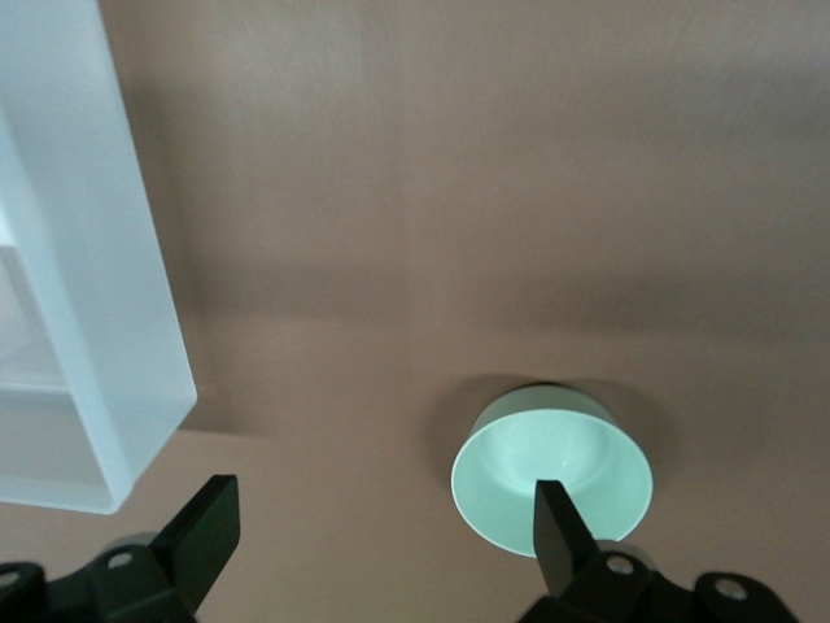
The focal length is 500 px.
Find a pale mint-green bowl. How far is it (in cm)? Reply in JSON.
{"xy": [542, 431], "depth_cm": 34.1}
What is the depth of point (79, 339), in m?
0.263
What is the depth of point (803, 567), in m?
0.357
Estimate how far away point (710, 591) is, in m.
0.095
